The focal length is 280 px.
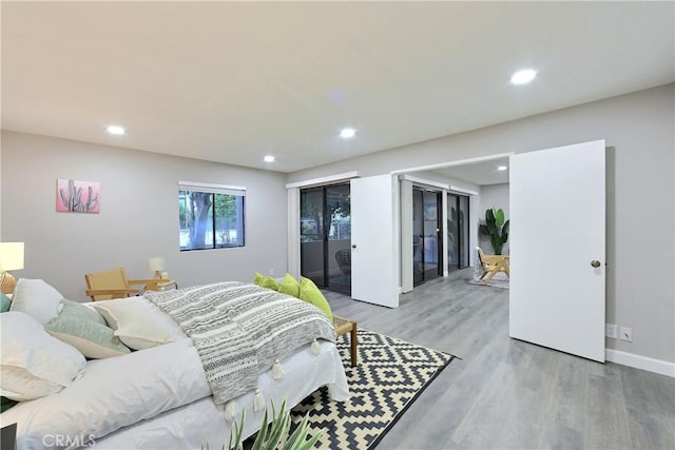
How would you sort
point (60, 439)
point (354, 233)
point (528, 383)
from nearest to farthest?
point (60, 439), point (528, 383), point (354, 233)

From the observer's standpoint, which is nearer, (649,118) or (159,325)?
(159,325)

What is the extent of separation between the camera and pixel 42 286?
1849 mm

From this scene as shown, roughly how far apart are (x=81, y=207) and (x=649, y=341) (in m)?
6.23

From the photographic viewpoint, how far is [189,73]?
6.71ft

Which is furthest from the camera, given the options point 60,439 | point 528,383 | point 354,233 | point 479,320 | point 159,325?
point 354,233

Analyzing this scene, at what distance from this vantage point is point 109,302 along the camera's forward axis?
193 cm

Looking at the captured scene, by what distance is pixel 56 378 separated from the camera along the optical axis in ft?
3.82

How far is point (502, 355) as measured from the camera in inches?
106

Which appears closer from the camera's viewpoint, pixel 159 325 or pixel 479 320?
pixel 159 325

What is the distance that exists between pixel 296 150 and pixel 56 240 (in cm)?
324

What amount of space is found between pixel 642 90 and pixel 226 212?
217 inches

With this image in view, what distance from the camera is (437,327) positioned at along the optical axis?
3426mm

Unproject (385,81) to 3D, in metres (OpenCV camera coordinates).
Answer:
(0.38, -1.14, 2.21)

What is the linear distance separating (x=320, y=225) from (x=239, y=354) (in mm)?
4082

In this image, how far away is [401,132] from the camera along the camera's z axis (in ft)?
11.3

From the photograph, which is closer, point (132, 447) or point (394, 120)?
point (132, 447)

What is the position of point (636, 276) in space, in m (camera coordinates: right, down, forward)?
(2.64, 0.46, 2.45)

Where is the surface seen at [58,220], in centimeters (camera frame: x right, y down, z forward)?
(-347, -5, 345)

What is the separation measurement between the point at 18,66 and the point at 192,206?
2914 mm

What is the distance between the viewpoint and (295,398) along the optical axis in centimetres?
177

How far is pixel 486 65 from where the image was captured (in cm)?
200

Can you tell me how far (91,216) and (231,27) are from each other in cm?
353
